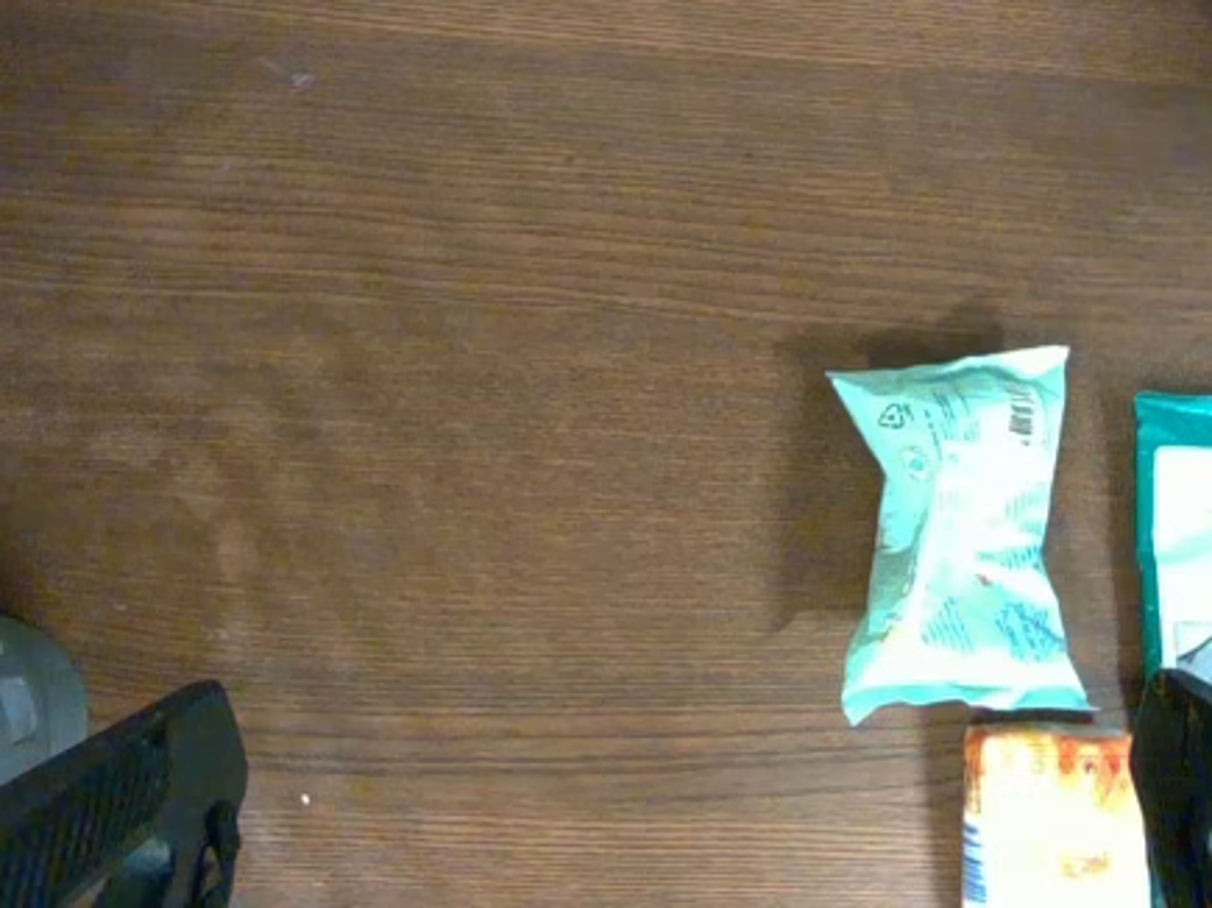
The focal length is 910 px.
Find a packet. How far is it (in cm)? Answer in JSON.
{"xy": [959, 421], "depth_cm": 29.4}
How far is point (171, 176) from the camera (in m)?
0.330
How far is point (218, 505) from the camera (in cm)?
31.4
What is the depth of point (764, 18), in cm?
35.3
